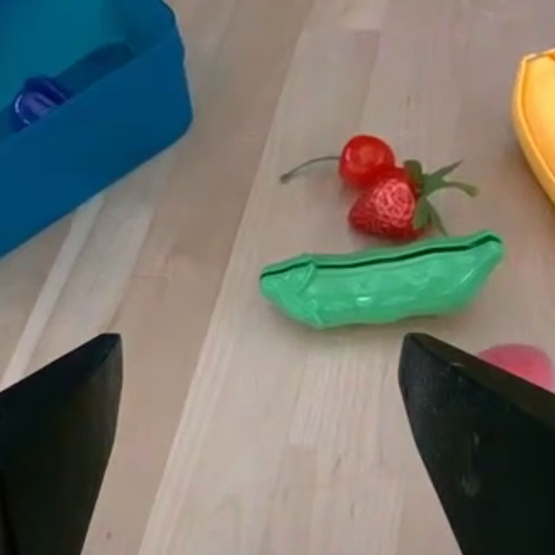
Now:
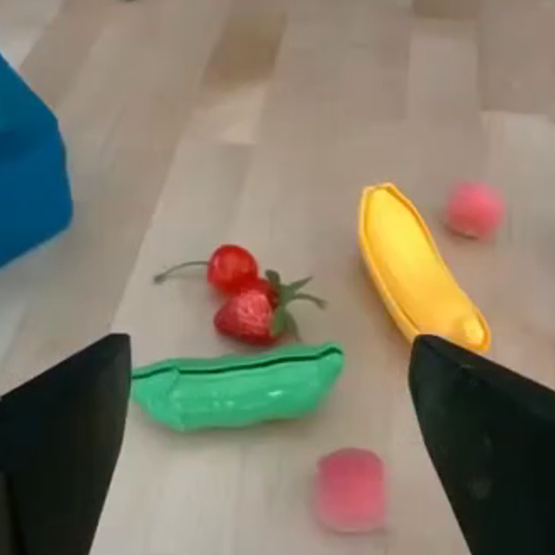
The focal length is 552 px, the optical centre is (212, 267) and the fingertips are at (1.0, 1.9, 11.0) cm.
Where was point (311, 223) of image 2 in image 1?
[454, 106]
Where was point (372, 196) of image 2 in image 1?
[532, 65]
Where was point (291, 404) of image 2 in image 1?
[441, 298]
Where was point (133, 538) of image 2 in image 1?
[271, 433]
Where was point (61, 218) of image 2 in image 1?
[182, 121]
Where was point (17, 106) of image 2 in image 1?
[133, 7]
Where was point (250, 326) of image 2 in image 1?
[390, 219]
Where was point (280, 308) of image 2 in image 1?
[423, 198]
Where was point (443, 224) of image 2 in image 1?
out of view
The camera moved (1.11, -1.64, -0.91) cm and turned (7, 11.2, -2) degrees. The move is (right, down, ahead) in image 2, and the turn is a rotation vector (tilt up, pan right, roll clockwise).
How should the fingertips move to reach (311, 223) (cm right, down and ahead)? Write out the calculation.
Same point in image 1: (454, 106)
Lens distortion: small
With the camera's turn undone = (454, 106) rotated by (-7, -11.2, 2) degrees = (333, 191)
Parallax in y = 191 - 223 = -32 px
Pixels from centre = 191 - 267 = -76 px
Depth = (focal length × move down - pixels from centre × move ahead) / parallax = (552 × (-1.64) - (-76) × (-0.91)) / (-32) = (-905.28 - 69.16) / (-32) = -974.44 / (-32) = 30.5 cm
Right of the camera = (x - centre x) × depth / focal length = (311 - 212) × 30.5 / 552 = 5.5 cm
Down from the camera = (y - centre y) × depth / focal length = (223 - 267) × 30.5 / 552 = -2.4 cm
From the fingertips = (right, down, depth) - fingertips = (5.5, -2.4, 30.5) - (1.0, 1.9, 11.0) = (4.5, -4.3, 19.5) cm
Would closing now pinch that exact spot? no
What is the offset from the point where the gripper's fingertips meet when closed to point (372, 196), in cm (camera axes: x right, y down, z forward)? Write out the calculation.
Same point in image 1: (532, 65)
Lens distortion: small
With the camera's turn undone = (532, 65) rotated by (-7, -11.2, 2) degrees = (398, 160)
Parallax in y = 160 - 196 = -36 px
Pixels from centre = 160 - 267 = -107 px
Depth = (focal length × move down - pixels from centre × move ahead) / parallax = (552 × (-1.64) - (-107) × (-0.91)) / (-36) = (-905.28 - 97.37) / (-36) = -1002.65 / (-36) = 27.9 cm
Right of the camera = (x - centre x) × depth / focal length = (372 - 212) × 27.9 / 552 = 8.1 cm
Down from the camera = (y - centre y) × depth / focal length = (196 - 267) × 27.9 / 552 = -3.6 cm
From the fingertips = (right, down, depth) - fingertips = (8.1, -3.6, 27.9) - (1.0, 1.9, 11.0) = (7.1, -5.5, 16.9) cm
Would closing now pinch that exact spot? no
